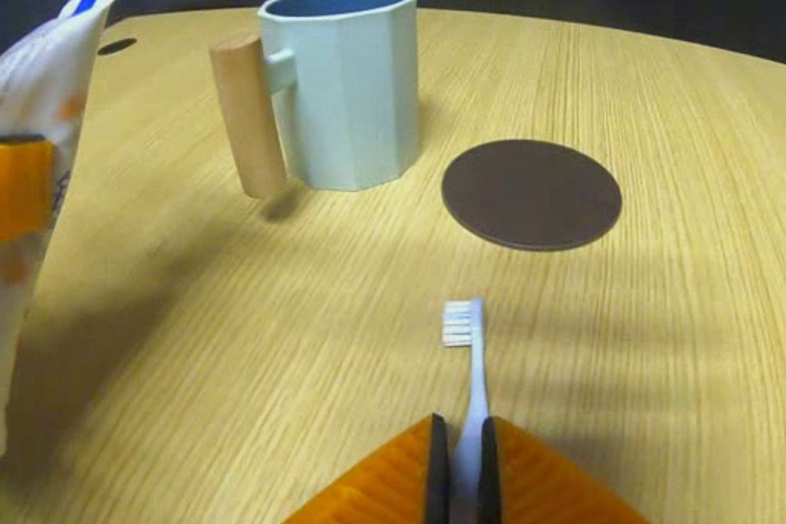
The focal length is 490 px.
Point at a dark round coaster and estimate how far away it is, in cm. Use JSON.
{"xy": [531, 192], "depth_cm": 23.4}
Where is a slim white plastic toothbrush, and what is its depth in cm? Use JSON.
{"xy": [462, 312], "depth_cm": 17.8}
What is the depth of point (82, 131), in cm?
29.0
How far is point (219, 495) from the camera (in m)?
0.12
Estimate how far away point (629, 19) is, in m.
0.42
